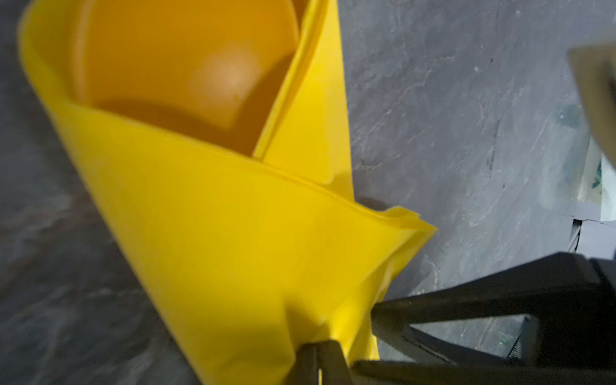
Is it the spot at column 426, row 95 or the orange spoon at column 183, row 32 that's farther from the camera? spot at column 426, row 95
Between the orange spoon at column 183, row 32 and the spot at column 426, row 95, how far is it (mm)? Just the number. 100
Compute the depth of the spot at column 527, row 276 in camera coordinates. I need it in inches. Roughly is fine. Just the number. 4
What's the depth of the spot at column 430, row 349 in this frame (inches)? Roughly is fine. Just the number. 5
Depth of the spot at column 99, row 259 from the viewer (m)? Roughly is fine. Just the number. 0.06
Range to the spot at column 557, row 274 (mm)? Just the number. 96
